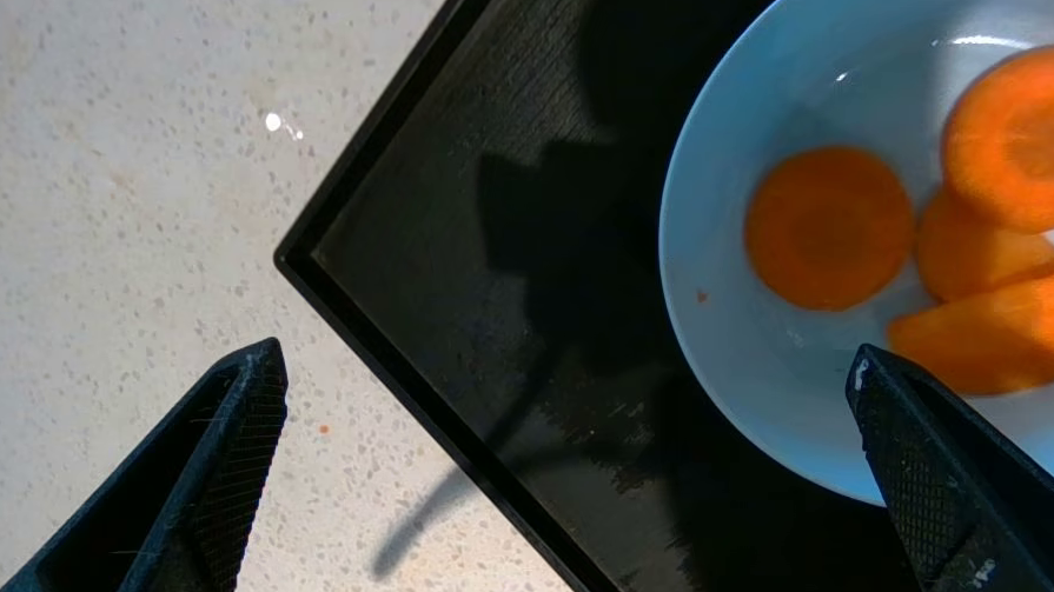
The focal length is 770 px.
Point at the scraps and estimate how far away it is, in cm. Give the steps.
Location: (828, 227)
Opposite edges: (808, 150), (848, 307)
Apparent span = √((848 − 808)² + (307 − 150)²) = 162 px
Physical span ≈ 4.0 cm
Distance = focal length × physical span ÷ apparent span = 770 × 4.0 ÷ 162 = 19.0 cm
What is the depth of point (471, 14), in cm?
23.1
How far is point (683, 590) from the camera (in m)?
0.26
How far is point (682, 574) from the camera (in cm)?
25.5
